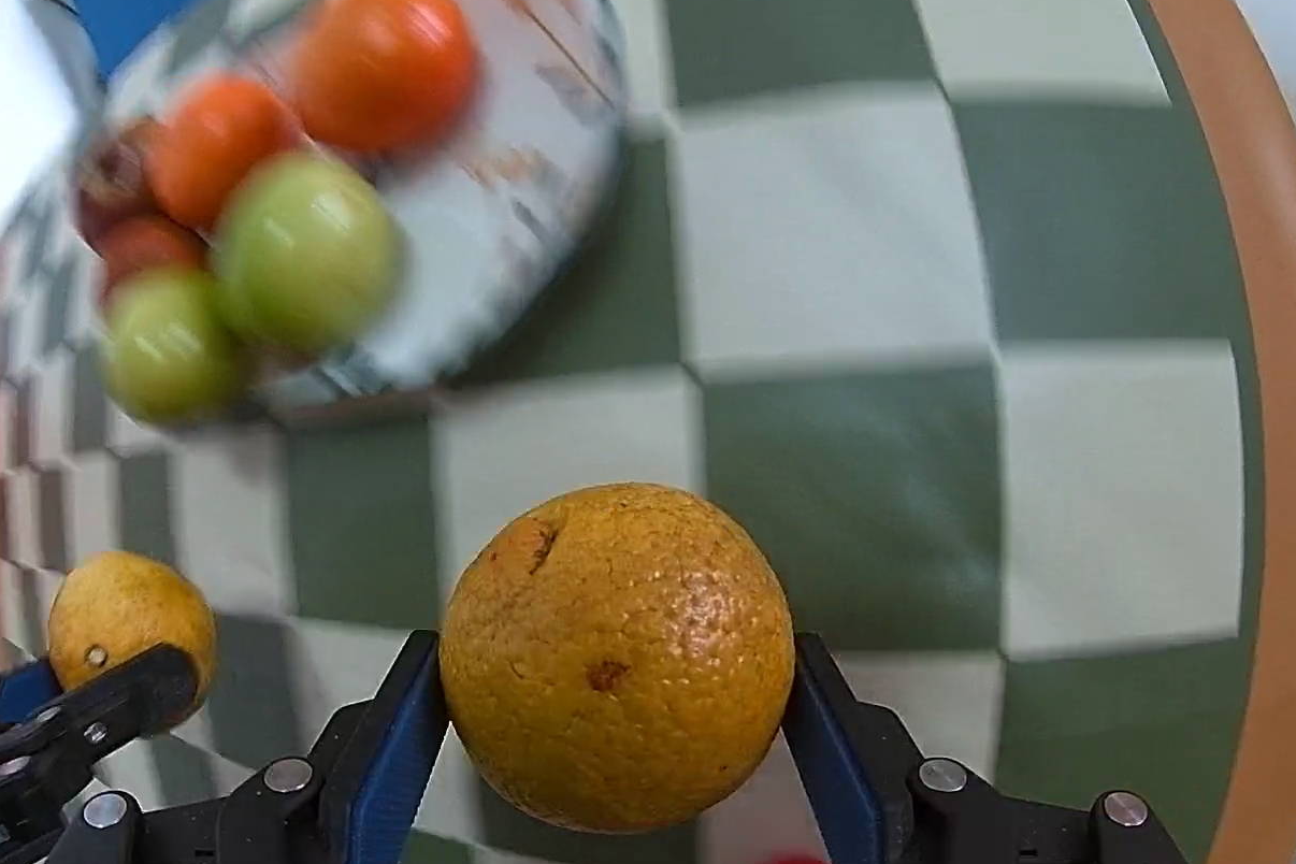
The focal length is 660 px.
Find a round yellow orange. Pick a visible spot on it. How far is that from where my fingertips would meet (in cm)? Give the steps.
Where the fingertips would meet: at (616, 654), depth ≈ 12.9 cm
Round yellow orange: at (619, 647), depth ≈ 8.5 cm
Ahead = object depth - fingertip depth = 8.5 - 12.9 = -4.4 cm
Right of the fingertips ≈ 0.0 cm
Down from the fingertips ≈ -1.3 cm
Total distance = sqrt(ahead^2 + right^2 + down^2) = sqrt((-4.4)^2 + 0.0^2 + (-1.3)^2) = 4.6 cm
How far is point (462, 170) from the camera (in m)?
0.195
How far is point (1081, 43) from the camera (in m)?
0.127
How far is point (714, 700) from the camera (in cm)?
8.5
